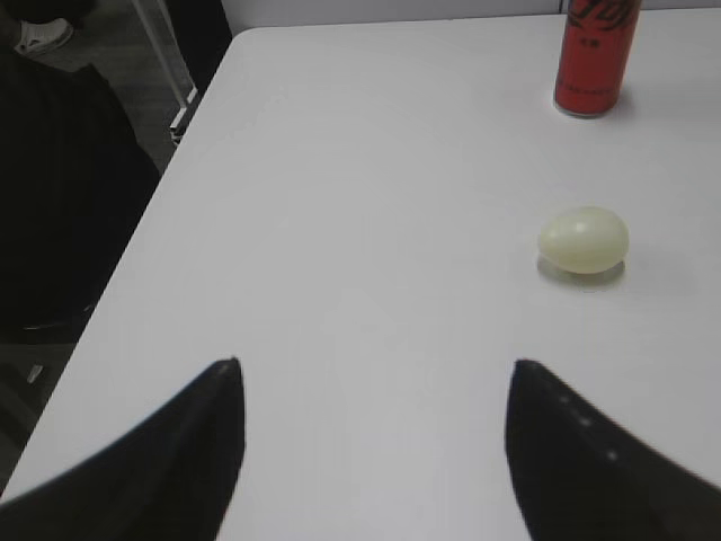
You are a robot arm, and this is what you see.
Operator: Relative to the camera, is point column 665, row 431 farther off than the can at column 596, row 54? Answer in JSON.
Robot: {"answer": false}
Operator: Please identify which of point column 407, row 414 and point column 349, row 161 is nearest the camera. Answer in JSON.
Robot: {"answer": "point column 407, row 414"}
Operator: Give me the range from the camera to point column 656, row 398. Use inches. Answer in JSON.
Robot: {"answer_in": 13.0}
